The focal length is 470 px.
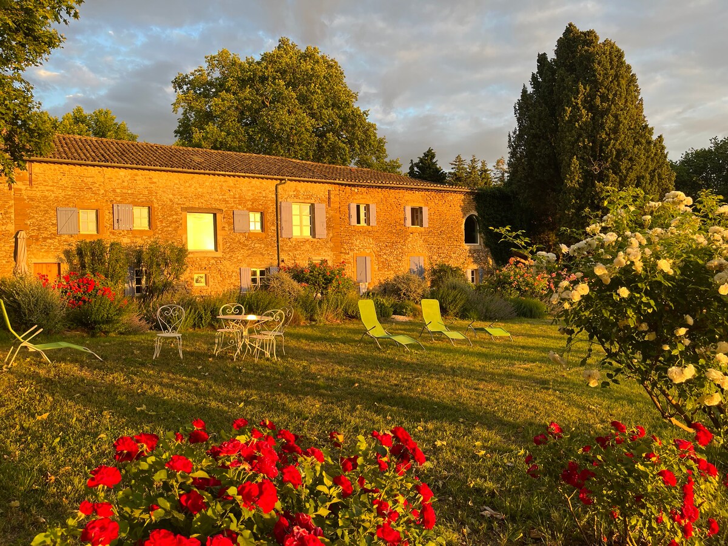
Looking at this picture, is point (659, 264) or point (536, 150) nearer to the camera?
point (659, 264)

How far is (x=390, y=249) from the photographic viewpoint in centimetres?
1934

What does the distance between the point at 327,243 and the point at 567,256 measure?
13.8 meters

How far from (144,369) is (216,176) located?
1035cm

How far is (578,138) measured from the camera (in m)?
19.4

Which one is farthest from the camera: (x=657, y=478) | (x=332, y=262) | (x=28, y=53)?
(x=332, y=262)

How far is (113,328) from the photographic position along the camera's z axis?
1056 cm

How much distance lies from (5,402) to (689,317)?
640cm

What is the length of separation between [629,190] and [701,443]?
1.92 metres

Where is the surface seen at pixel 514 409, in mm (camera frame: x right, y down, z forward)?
(1657, 1503, 5242)

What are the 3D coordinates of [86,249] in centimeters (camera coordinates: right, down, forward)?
(-794, -67, 1359)

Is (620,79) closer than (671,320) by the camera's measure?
No

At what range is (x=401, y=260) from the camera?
19.5 metres

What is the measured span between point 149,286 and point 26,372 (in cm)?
790

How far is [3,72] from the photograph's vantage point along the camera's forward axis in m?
7.79

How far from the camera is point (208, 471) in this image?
1866 mm

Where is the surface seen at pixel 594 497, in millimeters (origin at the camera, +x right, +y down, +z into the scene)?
(1212, 1177, 2494)

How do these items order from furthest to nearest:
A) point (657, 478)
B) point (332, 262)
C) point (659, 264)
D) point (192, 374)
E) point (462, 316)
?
1. point (332, 262)
2. point (462, 316)
3. point (192, 374)
4. point (659, 264)
5. point (657, 478)

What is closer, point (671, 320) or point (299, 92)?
point (671, 320)

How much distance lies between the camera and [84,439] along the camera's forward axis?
13.3ft

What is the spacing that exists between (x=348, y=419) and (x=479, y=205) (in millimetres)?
18297

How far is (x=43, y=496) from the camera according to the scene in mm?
3092

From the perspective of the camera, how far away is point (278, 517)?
1613mm
